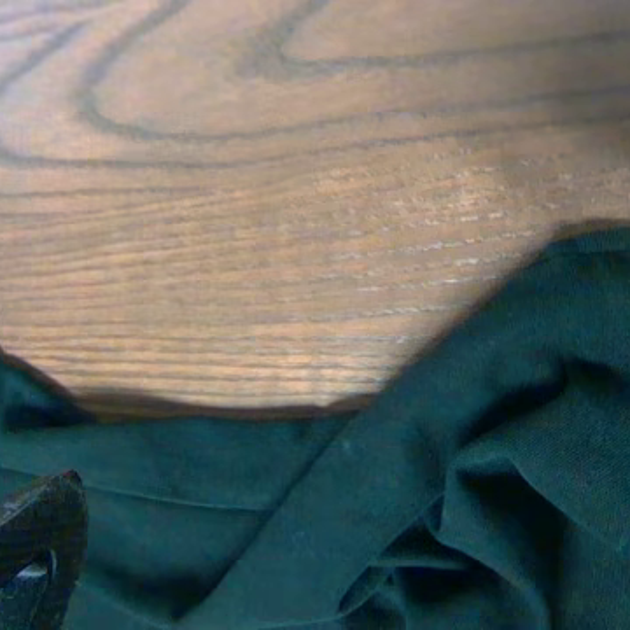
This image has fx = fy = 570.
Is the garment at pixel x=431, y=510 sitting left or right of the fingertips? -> right
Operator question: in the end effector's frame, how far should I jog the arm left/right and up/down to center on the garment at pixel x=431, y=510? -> 0.9in right, then 3.0in down
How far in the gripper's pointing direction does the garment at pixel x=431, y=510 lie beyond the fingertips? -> approximately 3.3in
